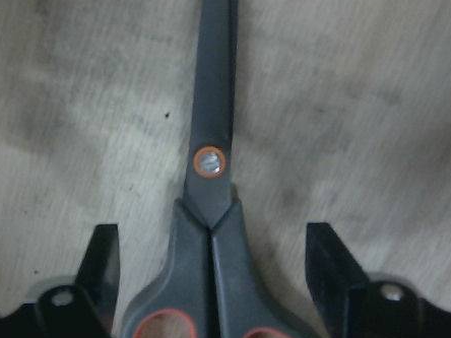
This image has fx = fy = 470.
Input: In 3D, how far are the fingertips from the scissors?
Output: 1.1 centimetres
